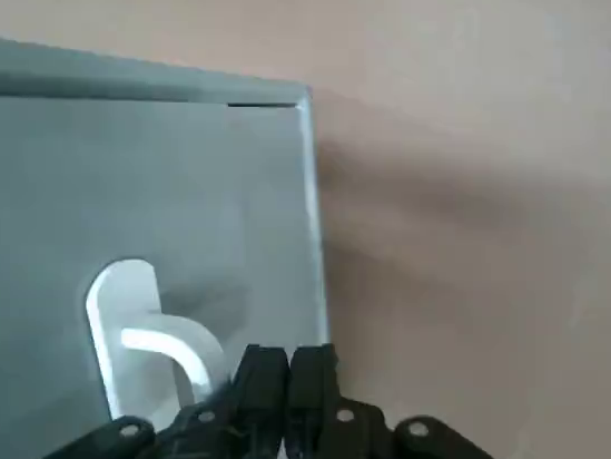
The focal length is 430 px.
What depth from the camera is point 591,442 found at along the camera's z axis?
355 mm

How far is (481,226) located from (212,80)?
0.235m

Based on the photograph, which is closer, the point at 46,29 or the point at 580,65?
the point at 580,65

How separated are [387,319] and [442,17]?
0.251 m

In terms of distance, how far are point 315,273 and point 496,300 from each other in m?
0.155

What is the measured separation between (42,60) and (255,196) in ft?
0.500

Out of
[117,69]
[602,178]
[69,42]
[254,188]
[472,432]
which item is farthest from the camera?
[69,42]

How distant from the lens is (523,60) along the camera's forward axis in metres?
0.303

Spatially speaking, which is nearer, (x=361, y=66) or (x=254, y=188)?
(x=254, y=188)

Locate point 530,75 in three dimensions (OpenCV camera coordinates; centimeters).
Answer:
(16.2, -11.1, 30.4)

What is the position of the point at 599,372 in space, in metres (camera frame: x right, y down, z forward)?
(0.238, 0.116, 0.338)

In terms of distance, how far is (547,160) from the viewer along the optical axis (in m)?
0.314

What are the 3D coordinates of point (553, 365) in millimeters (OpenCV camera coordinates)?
(206, 113, 349)

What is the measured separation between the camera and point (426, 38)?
0.321 meters

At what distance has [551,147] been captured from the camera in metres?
0.310

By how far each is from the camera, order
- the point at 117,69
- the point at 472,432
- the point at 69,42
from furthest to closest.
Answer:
the point at 69,42, the point at 472,432, the point at 117,69

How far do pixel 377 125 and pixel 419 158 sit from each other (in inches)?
1.70

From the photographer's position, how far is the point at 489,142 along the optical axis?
1.064 ft

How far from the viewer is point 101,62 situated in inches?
6.26

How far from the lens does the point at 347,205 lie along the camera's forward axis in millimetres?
375

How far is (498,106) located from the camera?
1.037 ft

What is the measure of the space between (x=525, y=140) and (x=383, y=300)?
175 millimetres
